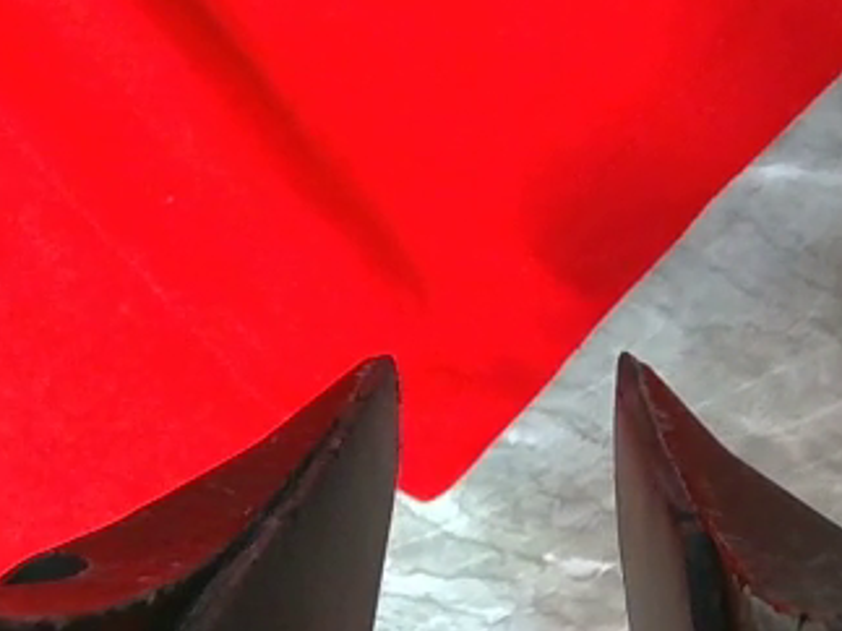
Prompt: What is the projected distance from the fingertips to the red cloth at x=215, y=19 along the approach direction? No need to be exact. Say it as you would aloud.
Response: Two inches.

Prompt: Is the red cloth at x=215, y=19 leftward or rightward of the gripper?
Response: Left.

